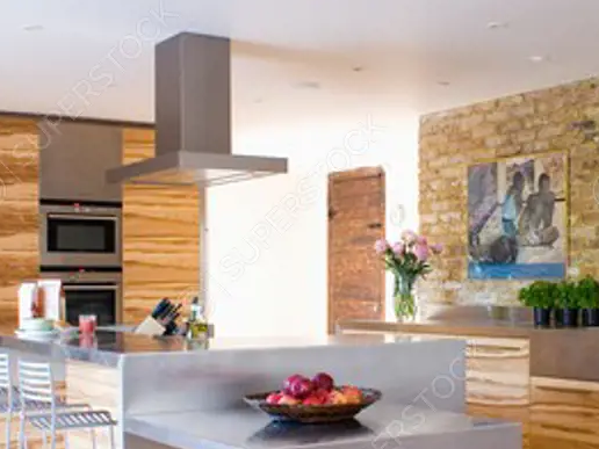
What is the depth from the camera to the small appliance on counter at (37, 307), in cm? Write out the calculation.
Edges: (39, 278), (39, 336)
True span parallel to the image plane ≈ 30.4 cm
Span in pixels = 336 - 278 = 58 px
Focal length ≈ 1070 px
Depth = focal length · true span / span in pixels = 1070 · 30.4 / 58 = 560.8 cm
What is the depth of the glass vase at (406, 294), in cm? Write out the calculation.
Edges: (404, 274), (405, 321)
True span parallel to the image plane ≈ 33.3 cm
Span in pixels = √((405 - 404)² + (321 - 274)²) = 47 px
Depth = focal length · true span / span in pixels = 1070 · 33.3 / 47 = 758.1 cm
